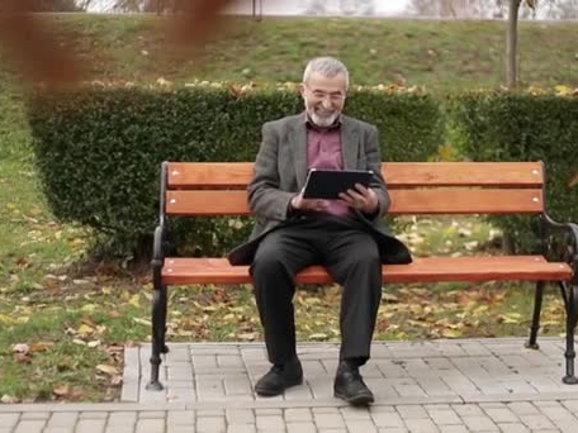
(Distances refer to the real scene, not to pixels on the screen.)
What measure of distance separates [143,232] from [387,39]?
16.9ft

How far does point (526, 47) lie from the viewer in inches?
61.0

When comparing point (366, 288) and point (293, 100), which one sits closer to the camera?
point (366, 288)

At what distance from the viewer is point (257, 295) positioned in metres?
4.29

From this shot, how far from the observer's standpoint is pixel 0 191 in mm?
7898

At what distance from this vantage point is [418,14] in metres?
1.02

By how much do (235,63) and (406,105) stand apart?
5486mm

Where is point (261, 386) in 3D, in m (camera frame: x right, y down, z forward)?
(-0.10, 0.63, 4.21)

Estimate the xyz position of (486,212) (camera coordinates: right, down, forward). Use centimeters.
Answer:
(89, -2, 515)

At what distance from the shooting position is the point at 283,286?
425 centimetres

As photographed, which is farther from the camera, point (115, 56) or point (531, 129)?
point (531, 129)

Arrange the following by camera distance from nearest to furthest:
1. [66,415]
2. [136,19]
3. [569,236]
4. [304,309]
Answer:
[136,19] < [66,415] < [569,236] < [304,309]

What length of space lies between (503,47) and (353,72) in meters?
1.47

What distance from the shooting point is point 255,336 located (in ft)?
17.3

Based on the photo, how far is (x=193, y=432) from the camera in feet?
12.5

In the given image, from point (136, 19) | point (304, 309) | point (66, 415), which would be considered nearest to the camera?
point (136, 19)

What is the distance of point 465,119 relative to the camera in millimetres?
6672

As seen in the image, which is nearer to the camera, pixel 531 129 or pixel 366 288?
pixel 366 288

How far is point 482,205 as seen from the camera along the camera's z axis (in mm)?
5136

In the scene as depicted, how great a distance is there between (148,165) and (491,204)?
6.63 feet

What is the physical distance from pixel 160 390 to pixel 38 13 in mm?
3510

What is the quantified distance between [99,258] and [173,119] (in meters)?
1.12

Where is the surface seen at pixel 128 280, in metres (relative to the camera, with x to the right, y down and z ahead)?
(-0.91, 0.37, 6.54)
